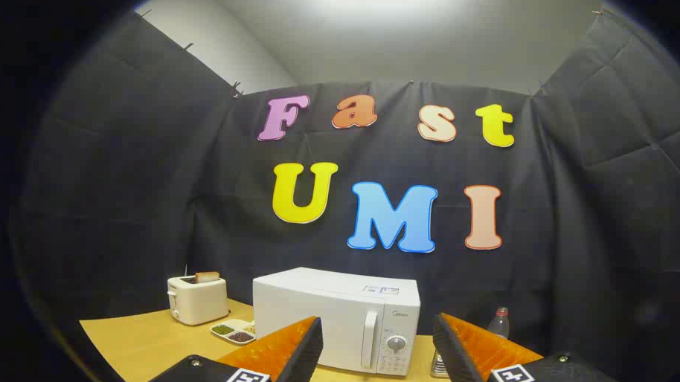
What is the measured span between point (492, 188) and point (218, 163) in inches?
50.27

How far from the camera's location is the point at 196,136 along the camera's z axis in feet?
3.615

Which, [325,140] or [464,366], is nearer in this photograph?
[464,366]

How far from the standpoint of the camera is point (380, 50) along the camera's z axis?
1923 millimetres

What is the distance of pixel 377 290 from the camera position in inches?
19.66

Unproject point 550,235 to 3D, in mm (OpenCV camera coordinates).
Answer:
(739, 157, 616)

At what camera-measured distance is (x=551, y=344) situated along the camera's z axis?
39.7 cm

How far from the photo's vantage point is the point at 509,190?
2.561 ft

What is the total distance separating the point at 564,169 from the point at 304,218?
3.438 ft

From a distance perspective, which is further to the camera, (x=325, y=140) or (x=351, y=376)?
(x=325, y=140)

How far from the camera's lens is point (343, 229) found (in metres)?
0.901

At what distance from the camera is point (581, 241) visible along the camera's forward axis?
1.568 ft

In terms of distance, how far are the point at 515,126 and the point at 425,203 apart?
599mm

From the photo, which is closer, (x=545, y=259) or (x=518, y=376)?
(x=518, y=376)

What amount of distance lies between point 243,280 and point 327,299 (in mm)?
658

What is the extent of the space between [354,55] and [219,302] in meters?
2.432

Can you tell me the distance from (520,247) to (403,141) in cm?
66.8

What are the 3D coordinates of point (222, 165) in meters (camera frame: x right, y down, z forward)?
(-0.604, -0.167, 1.152)

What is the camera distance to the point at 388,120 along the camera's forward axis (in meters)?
1.023

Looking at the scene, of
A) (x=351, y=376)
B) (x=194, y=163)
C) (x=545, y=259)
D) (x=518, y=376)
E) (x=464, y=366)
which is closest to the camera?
(x=518, y=376)

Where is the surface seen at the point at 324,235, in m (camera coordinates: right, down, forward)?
(-0.060, 0.191, 0.913)

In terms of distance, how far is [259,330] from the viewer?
466 millimetres

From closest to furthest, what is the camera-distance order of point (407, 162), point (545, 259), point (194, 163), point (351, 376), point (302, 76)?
point (351, 376)
point (545, 259)
point (407, 162)
point (194, 163)
point (302, 76)
